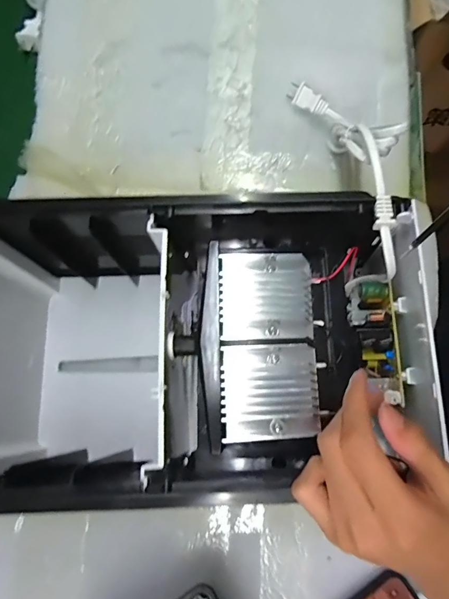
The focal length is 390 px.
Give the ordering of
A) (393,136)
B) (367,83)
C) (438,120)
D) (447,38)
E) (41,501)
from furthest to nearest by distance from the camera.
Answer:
(438,120) > (447,38) > (367,83) > (393,136) > (41,501)

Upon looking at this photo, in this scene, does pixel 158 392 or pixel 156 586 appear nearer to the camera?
pixel 158 392

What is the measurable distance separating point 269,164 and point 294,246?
15.8 centimetres

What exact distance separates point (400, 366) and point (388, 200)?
0.403 ft

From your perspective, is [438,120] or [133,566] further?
[438,120]

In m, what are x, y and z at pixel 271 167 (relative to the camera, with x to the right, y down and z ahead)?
(0.055, -0.142, 0.439)

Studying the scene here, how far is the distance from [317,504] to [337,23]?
0.53 metres

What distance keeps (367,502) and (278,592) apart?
23.5 cm

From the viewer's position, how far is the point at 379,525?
177 millimetres

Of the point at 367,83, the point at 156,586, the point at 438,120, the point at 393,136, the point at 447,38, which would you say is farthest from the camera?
the point at 438,120

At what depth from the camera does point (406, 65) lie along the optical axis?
0.46m

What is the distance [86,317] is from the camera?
1.353 feet

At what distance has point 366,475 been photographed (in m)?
0.18

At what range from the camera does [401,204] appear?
277mm

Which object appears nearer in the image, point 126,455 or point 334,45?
point 126,455

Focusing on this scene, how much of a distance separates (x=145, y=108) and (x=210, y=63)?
9.6cm

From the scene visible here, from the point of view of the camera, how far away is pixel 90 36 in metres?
0.50

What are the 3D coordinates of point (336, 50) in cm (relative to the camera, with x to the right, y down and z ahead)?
(13.6, -29.0, 47.0)

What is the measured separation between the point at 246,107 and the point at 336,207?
0.24m

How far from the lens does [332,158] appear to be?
1.434 feet

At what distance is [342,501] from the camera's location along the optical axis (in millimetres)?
194

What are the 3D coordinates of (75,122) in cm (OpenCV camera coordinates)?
(-16.3, -19.5, 46.8)

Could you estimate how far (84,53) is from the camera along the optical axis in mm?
489
